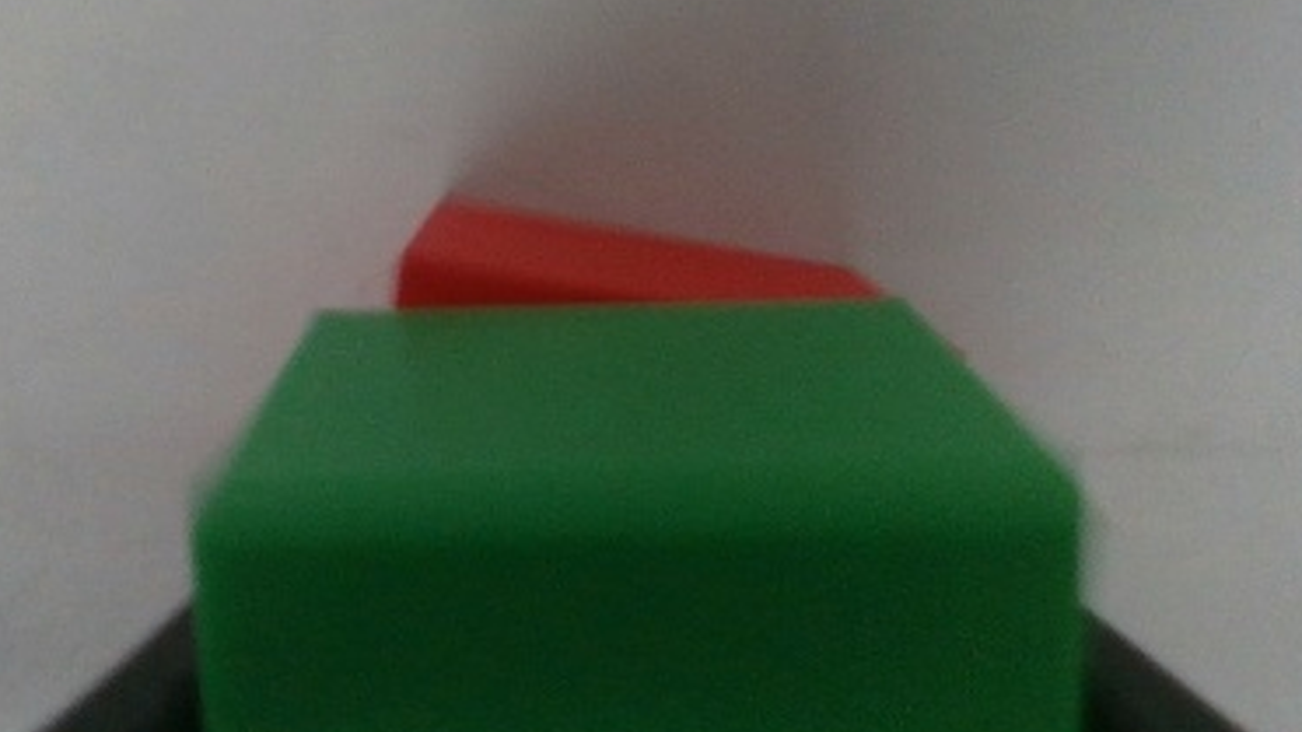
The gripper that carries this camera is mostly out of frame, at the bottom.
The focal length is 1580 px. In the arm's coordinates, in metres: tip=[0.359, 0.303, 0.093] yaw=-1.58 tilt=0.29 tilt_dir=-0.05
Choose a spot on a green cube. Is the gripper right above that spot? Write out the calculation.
Green cube: pixel (628, 611)
Going straight down, the gripper lands at: (617, 729)
Gap right in the image ≈ -0.001 m
Gap up in the image ≈ 0.017 m
Image right, in the arm's axes = (cos(yaw), sin(yaw)) = (cos(-1.58), sin(-1.58)) = (-0.009, -1.000)
Image up, in the arm's axes = (-sin(yaw), cos(yaw)) = (1.000, -0.009)
Move = gap right × image right + gap up × image up = -0.001 × (-0.009, -1.000) + 0.017 × (1.000, -0.009) = (0.017, 0.001) m
Target = tip + move = (0.359, 0.303) + (0.017, 0.001) = (0.376, 0.304) m
Distance to move = √(0.017² + 0.001²) = 0.017 m
Lined up (within 0.02 m)? 0.017 < 0.02, so yes
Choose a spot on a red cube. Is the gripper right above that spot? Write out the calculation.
Red cube: pixel (614, 264)
Going straight down, the gripper lands at: (617, 729)
Gap right in the image ≈ 0.003 m
Gap up in the image ≈ 0.033 m
Image right, in the arm's axes = (cos(yaw), sin(yaw)) = (cos(-1.58), sin(-1.58)) = (-0.009, -1.000)
Image up, in the arm's axes = (-sin(yaw), cos(yaw)) = (1.000, -0.009)
Move = gap right × image right + gap up × image up = 0.003 × (-0.009, -1.000) + 0.033 × (1.000, -0.009) = (0.033, -0.003) m
Target = tip + move = (0.359, 0.303) + (0.033, -0.003) = (0.392, 0.300) m
Distance to move = √(0.033² + (-0.003)²) = 0.033 m
Lined up (within 0.02 m)? 0.033 ≥ 0.02, so no
